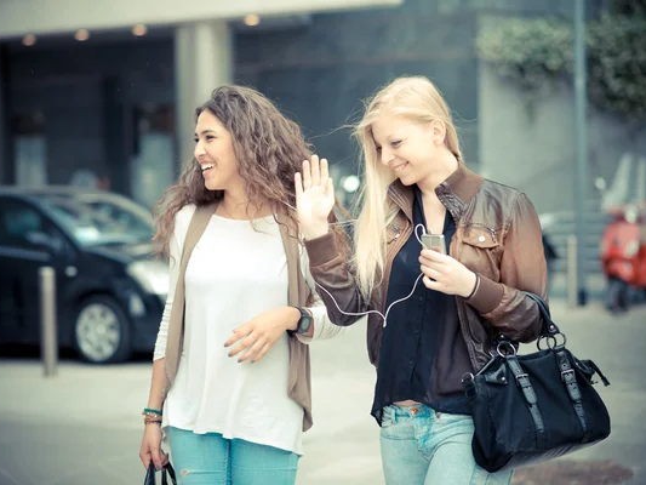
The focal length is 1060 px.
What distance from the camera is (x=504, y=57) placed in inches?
706

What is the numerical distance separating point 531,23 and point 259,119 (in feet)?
52.0

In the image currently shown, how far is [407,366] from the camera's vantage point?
2852 millimetres

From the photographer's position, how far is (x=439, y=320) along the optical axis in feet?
9.33

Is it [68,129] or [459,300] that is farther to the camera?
[68,129]

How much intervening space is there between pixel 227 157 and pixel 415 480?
1.10 metres

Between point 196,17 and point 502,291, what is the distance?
13954mm

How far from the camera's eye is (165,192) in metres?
3.48

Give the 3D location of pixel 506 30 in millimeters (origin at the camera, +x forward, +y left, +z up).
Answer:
(17972, -3093, 3575)

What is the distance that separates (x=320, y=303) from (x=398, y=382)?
0.48 metres

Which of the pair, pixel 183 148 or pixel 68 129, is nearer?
pixel 183 148

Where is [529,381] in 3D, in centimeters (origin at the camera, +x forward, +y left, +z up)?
(271, -53, -35)

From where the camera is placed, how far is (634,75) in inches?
727

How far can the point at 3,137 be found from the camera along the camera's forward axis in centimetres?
1879

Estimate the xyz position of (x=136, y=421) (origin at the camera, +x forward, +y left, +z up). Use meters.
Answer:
(7.23, 1.28, -1.22)

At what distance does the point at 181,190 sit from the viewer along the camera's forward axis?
3.35 m

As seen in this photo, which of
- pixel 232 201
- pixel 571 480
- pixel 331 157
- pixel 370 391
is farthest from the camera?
pixel 331 157

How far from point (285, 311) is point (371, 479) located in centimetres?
283

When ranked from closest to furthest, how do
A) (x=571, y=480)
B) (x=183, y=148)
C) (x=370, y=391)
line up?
(x=571, y=480)
(x=370, y=391)
(x=183, y=148)

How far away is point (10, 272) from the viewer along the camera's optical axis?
9.83 meters

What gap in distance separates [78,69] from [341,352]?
1389 centimetres

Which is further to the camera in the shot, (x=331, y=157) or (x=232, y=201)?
(x=331, y=157)

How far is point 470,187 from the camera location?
9.51 ft
